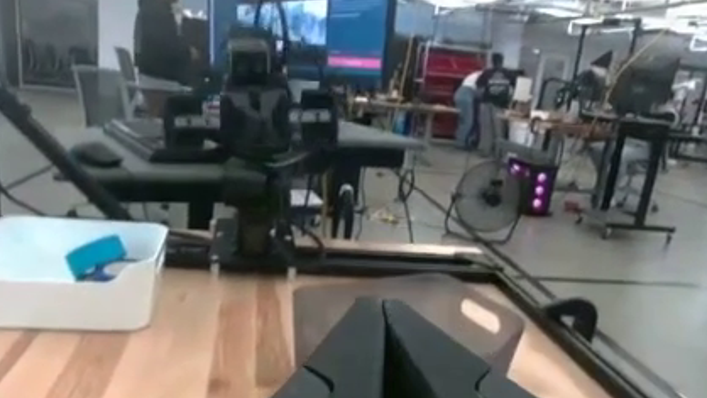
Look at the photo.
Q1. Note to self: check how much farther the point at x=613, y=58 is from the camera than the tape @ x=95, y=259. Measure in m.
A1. 4.54 meters

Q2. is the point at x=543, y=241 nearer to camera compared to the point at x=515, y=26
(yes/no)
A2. yes

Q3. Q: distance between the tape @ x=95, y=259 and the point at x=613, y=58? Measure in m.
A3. 5.41 meters

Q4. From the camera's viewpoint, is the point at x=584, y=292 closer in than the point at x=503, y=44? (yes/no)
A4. yes

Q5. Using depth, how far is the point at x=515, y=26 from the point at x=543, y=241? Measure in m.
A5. 2.34 meters

